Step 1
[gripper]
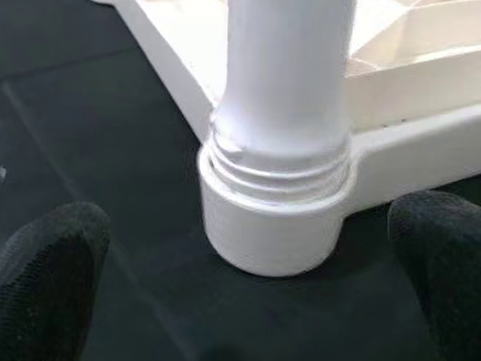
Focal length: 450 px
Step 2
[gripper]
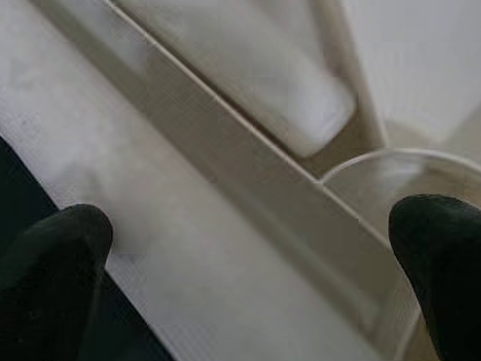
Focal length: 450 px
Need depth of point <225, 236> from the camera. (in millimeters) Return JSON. {"result_mm": 106}
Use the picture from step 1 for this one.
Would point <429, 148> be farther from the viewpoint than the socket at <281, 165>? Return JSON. {"result": true}
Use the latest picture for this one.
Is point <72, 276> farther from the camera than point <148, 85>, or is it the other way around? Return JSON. {"result": "point <148, 85>"}
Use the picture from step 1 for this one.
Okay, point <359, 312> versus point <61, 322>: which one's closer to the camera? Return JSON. {"result": "point <61, 322>"}
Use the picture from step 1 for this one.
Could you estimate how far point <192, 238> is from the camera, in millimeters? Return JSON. {"result_mm": 175}
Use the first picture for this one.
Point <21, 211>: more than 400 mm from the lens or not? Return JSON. {"result": false}
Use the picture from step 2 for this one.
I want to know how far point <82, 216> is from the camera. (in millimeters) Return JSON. {"result_mm": 94}
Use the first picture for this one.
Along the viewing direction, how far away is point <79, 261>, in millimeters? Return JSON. {"result_mm": 82}
